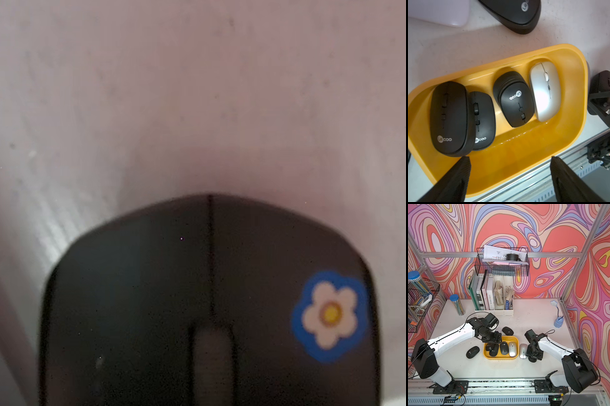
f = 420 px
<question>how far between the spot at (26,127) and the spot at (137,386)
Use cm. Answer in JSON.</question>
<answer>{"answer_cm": 4.6}</answer>
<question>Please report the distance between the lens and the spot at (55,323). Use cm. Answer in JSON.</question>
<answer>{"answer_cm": 7.0}</answer>
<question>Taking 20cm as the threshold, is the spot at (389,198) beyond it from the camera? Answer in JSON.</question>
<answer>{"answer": false}</answer>
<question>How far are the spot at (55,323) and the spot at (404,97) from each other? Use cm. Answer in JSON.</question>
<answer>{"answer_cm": 6.9}</answer>
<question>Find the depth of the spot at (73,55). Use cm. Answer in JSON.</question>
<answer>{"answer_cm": 7.0}</answer>
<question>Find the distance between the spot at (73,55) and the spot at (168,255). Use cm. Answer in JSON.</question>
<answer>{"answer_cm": 3.5}</answer>
